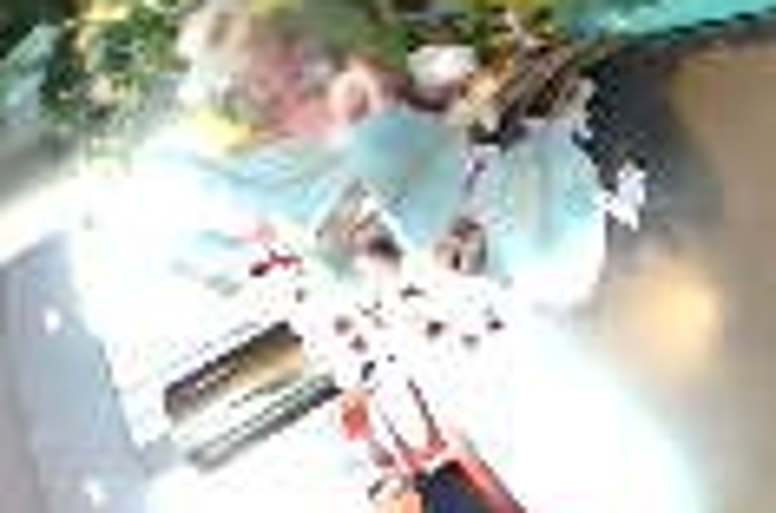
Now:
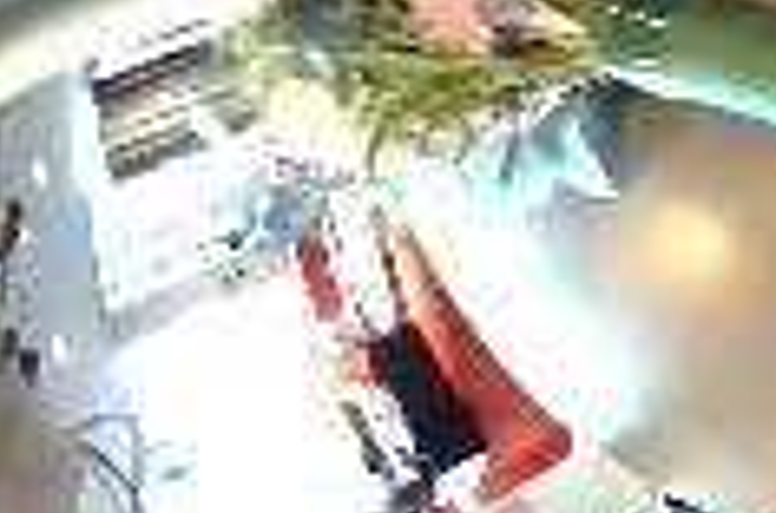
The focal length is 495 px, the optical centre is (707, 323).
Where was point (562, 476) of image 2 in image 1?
out of view
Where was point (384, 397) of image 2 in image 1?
out of view
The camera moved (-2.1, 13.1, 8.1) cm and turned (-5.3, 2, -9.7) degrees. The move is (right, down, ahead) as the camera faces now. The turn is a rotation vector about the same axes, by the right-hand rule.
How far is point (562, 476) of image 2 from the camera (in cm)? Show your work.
In image 1: out of view, so can't triangulate
Estimated depth ≈ 49.1 cm
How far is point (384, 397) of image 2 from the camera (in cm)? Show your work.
In image 1: out of view, so can't triangulate
Estimated depth ≈ 104.1 cm
